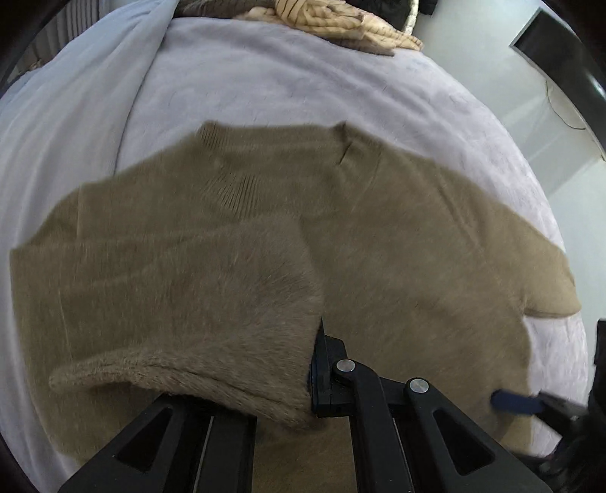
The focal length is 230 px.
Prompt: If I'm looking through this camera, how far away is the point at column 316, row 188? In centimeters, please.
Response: Roughly 17.7 centimeters.

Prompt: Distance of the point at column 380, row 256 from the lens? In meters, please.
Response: Approximately 0.175 meters.

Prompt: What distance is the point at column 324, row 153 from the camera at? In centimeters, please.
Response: Looks like 18.9 centimeters.

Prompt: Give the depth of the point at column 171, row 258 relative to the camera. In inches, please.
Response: The camera is 5.2 inches from the point at column 171, row 258.

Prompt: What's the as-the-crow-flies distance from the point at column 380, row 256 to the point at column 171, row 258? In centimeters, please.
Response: Just about 14.9 centimeters.

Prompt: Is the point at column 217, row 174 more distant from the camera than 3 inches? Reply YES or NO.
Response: YES

